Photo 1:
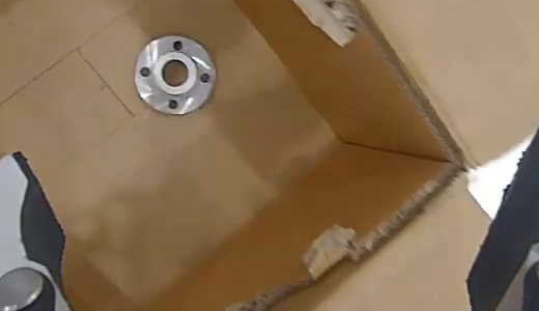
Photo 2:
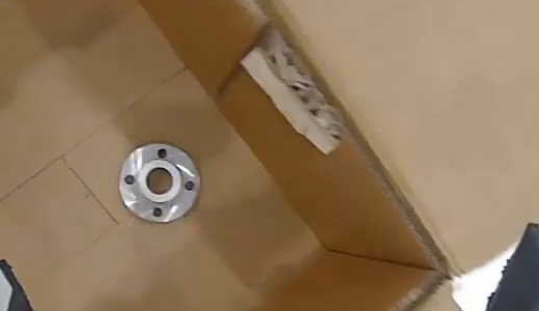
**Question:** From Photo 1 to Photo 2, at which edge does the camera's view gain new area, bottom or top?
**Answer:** top

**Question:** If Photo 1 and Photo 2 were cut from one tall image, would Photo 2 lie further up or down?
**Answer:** up

